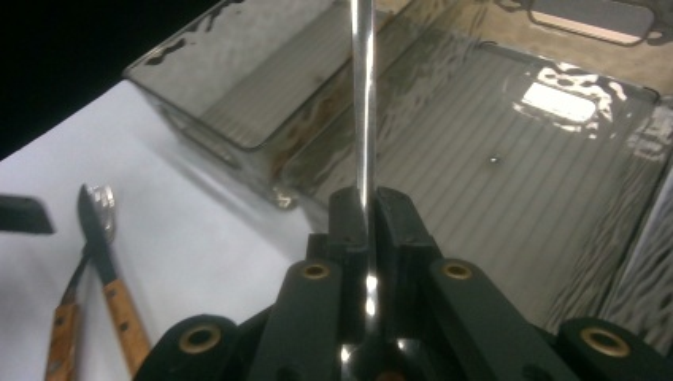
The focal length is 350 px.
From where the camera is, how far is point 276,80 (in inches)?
13.70

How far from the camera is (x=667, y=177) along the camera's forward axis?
156 mm

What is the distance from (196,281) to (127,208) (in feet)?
0.328

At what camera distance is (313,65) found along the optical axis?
1.156ft

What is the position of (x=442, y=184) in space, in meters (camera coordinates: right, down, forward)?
(0.079, -0.004, 0.257)

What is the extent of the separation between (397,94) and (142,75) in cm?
20.2

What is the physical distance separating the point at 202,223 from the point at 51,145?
0.207m

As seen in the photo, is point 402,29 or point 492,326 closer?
point 492,326

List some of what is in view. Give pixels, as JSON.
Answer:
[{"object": "slim metal utensil", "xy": [362, 96]}]

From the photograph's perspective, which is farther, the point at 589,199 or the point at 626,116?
the point at 626,116

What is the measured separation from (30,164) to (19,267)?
0.116 meters

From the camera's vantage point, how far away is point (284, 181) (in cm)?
18.9

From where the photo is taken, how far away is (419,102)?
0.950 ft

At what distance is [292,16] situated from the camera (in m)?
0.373

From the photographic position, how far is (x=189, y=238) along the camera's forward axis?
0.265m

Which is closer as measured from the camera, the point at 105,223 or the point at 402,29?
the point at 402,29

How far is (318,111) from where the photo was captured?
0.739 feet

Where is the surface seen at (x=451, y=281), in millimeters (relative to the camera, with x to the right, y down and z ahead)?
(22, 18, 67)
